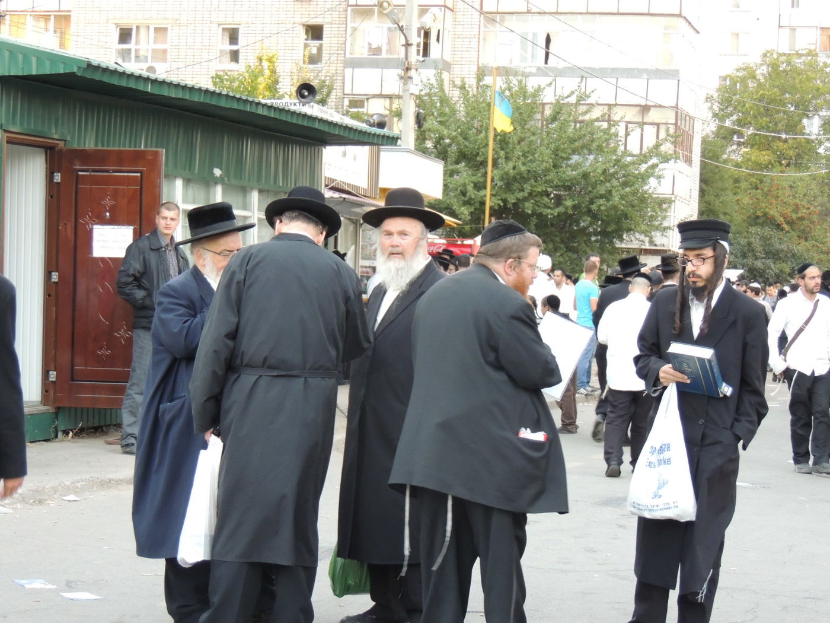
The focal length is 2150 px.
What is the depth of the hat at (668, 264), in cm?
2050.0
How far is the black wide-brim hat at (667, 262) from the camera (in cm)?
2050.0
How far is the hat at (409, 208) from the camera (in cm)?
895.0
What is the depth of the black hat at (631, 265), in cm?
2060.0
